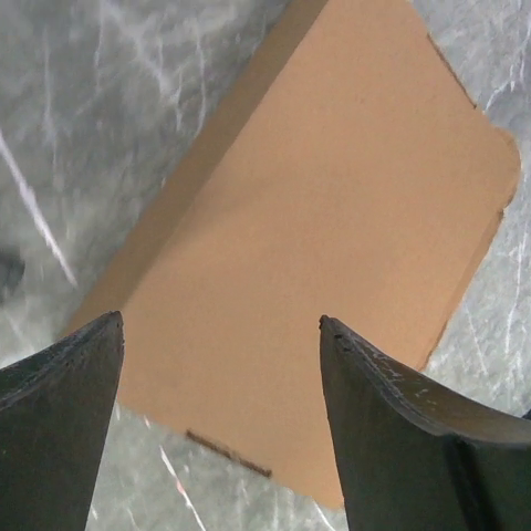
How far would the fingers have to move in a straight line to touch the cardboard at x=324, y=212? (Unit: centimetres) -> Approximately 12.3 centimeters.
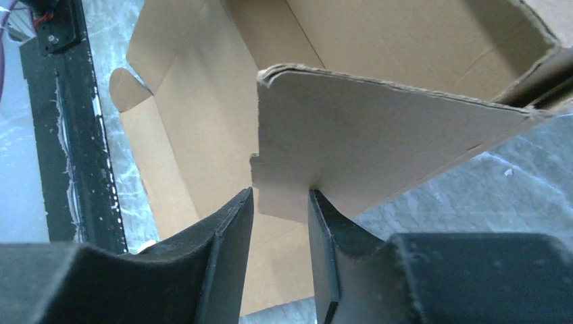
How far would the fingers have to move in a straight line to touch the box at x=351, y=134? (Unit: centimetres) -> Approximately 6.5 centimeters.
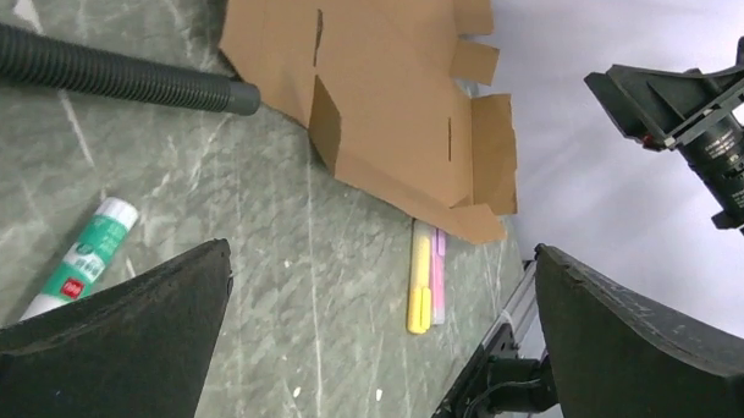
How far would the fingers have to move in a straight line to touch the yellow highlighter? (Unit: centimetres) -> Approximately 39.7 centimeters.
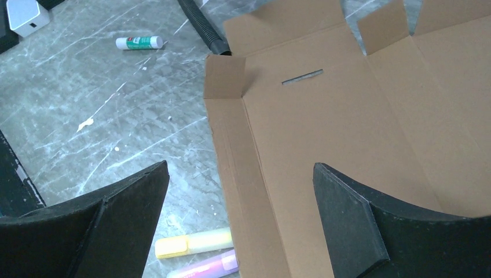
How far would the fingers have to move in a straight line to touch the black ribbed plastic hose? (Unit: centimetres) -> Approximately 28.4 centimeters.
